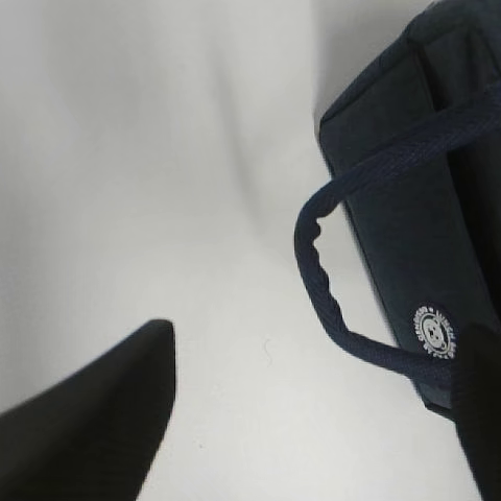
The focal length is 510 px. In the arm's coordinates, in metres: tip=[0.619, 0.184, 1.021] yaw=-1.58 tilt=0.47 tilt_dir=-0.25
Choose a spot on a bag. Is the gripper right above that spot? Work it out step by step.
Bag: at (483, 153)
Where the gripper would land: (270, 307)
Offset right in the image ≈ 0.077 m
Offset up in the image ≈ 0.073 m
Image right, in the arm's axes = (cos(yaw), sin(yaw)) = (cos(-1.58), sin(-1.58)) = (-0.009, -1.000)
Image up, in the arm's axes = (-sin(yaw), cos(yaw)) = (1.000, -0.009)
Move = offset right × image right + offset up × image up = 0.077 × (-0.009, -1.000) + 0.073 × (1.000, -0.009) = (0.072, -0.078) m
Goal = tip + move = (0.619, 0.184) + (0.072, -0.078) = (0.691, 0.106) m
Length of the move = √(0.072² + (-0.078)²) = 0.106 m
Lined up (within 0.02 m)? 0.106 ≥ 0.02, so no
